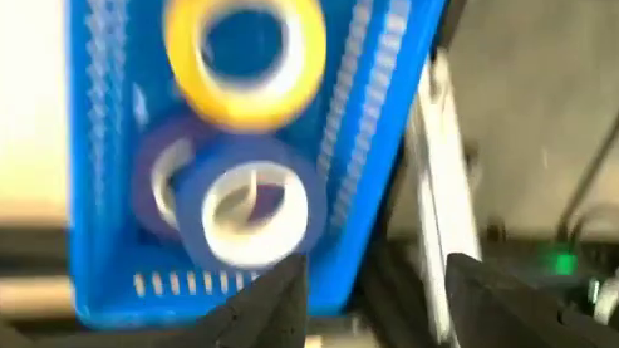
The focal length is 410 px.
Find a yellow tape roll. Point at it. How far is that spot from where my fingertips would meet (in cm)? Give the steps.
Where the fingertips would meet: at (376, 275), depth ≈ 11.0 cm
Yellow tape roll: at (256, 107), depth ≈ 17.1 cm
Forward = object depth - fingertip depth = 17.1 - 11.0 = 6.1 cm
Right of the fingertips ≈ -4.5 cm
Down from the fingertips ≈ -6.0 cm
Distance = √(forward² + right² + down²) = √(6.1² + (-4.5)² + (-6.0)²) = 9.7 cm
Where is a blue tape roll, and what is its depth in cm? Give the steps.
Pixel: (242, 161)
Edges: (177, 202), (325, 202)
Span in the image = 325 - 177 = 148 px
Real span ≈ 6.3 cm
Distance from the camera = focal length · real span / span in the image = 410 · 6.3 / 148 = 17.5 cm
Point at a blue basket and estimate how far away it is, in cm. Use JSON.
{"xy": [142, 287], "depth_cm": 17.6}
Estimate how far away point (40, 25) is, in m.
0.154
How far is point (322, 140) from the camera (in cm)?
20.5
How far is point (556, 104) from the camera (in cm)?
133.5
